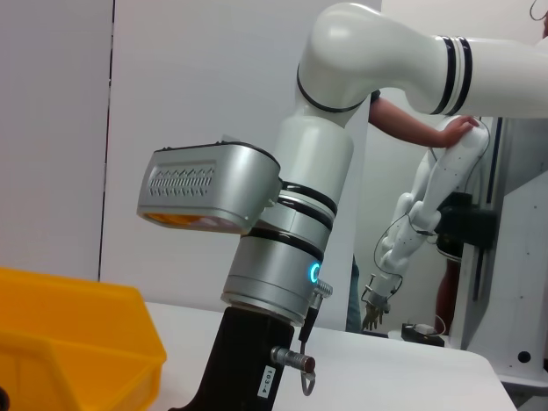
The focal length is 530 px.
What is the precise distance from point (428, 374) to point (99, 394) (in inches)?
15.42

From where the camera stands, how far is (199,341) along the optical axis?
703 millimetres

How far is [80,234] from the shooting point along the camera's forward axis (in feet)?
2.631

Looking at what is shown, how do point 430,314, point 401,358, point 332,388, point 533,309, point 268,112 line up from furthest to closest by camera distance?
point 430,314 → point 533,309 → point 268,112 → point 401,358 → point 332,388

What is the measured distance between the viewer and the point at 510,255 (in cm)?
192.7

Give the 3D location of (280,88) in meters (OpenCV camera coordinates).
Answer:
(0.010, -0.176, 0.802)

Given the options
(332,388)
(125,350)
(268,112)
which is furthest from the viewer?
(268,112)

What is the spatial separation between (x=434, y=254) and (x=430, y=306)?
0.234 metres

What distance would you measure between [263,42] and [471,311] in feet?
5.208

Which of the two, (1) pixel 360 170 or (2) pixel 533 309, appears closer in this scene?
(1) pixel 360 170

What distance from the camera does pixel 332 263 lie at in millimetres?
826

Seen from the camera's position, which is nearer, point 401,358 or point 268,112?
point 401,358

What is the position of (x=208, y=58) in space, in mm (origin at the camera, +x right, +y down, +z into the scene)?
(-98, -222, 808)

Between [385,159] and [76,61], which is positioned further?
[385,159]

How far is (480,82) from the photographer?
0.453 m

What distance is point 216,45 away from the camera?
0.805 meters

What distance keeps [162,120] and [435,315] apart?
6.084 ft

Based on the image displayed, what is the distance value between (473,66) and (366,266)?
2141 millimetres

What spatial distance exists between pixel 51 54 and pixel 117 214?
0.852 ft

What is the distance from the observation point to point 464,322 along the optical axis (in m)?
2.056

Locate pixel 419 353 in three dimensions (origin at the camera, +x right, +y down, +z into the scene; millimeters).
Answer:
(198, 202, 738)

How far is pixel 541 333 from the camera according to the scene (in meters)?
1.953

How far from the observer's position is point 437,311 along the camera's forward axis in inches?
89.89
